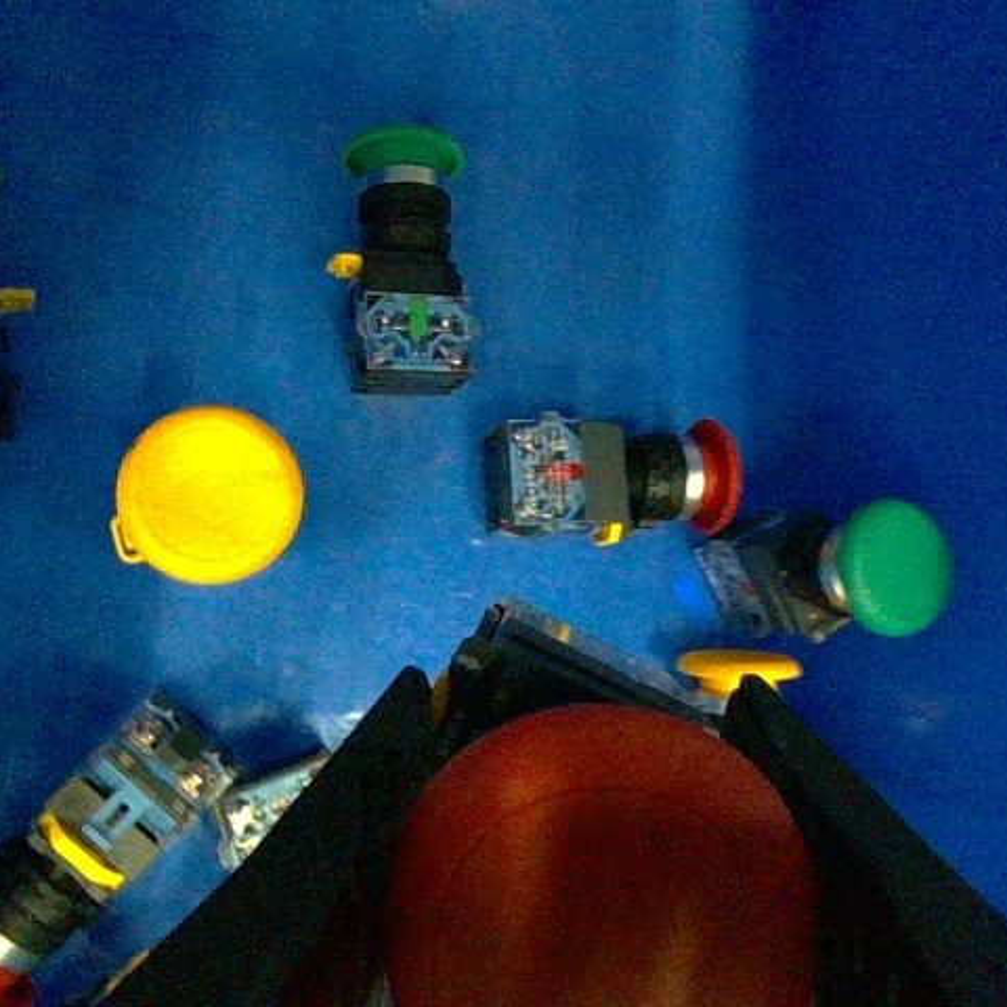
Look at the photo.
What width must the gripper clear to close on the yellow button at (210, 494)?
approximately 3.6cm

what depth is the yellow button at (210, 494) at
approximately 17.1cm

